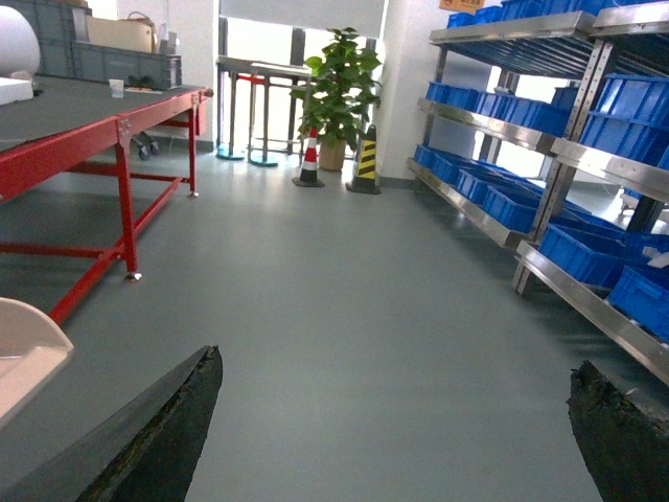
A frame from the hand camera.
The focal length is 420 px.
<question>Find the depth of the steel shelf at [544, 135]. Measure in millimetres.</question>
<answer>~2198 mm.</answer>
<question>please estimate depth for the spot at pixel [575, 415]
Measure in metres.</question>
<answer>~0.100 m.</answer>
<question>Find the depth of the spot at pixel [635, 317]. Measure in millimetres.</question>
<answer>~1736 mm.</answer>
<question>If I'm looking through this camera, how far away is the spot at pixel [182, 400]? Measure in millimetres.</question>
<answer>~81 mm.</answer>
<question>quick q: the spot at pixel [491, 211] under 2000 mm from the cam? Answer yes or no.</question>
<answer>No.</answer>
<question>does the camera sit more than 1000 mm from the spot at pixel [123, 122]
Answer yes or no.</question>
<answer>Yes.</answer>
